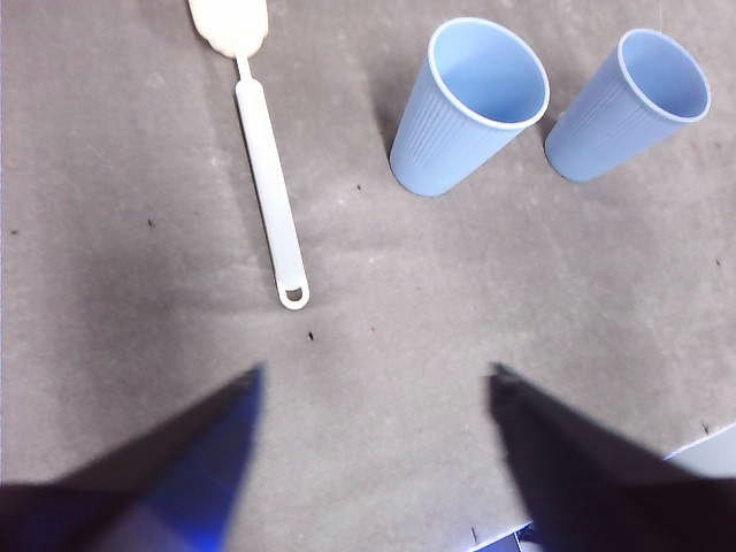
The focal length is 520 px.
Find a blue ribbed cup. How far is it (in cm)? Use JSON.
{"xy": [481, 86], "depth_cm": 37.1}
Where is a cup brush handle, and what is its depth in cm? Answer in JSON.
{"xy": [292, 286], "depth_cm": 33.5}
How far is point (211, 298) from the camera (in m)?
0.325
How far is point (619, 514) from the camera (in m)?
0.078
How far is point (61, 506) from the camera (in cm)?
6.2
